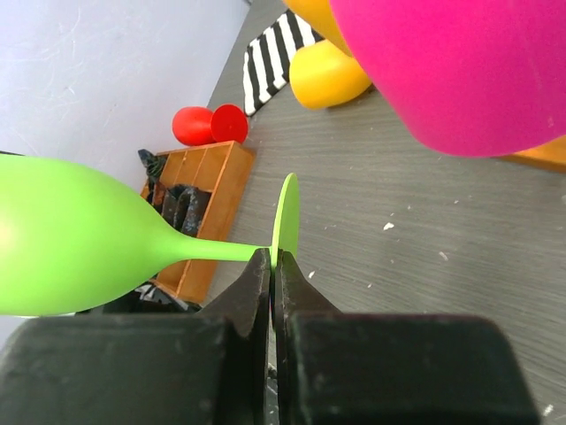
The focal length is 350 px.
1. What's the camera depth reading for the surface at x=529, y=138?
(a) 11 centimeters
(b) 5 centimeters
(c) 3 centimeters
a
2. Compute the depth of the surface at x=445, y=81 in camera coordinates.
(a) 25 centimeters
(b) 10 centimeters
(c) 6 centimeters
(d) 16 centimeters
b
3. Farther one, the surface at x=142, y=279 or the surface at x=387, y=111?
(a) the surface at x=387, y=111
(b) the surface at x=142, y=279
a
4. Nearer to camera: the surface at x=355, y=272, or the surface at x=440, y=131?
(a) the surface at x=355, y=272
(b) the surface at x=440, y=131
b
